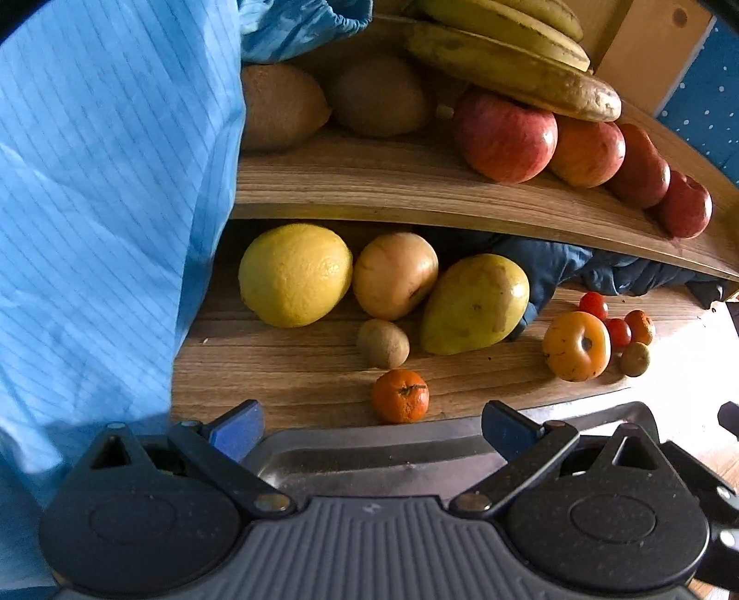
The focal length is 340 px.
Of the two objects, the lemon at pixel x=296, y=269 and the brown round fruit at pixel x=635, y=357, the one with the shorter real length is the brown round fruit.
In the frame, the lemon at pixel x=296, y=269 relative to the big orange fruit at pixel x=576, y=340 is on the left.
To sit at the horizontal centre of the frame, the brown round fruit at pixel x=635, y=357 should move left.
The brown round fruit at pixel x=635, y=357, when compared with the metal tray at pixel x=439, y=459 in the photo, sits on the right.
